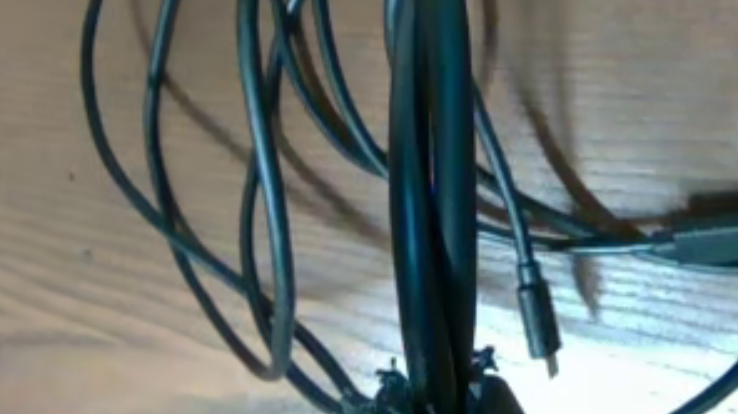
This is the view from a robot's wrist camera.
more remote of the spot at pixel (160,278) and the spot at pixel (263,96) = the spot at pixel (160,278)
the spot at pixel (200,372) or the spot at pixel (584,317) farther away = the spot at pixel (200,372)
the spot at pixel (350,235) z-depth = 28 cm
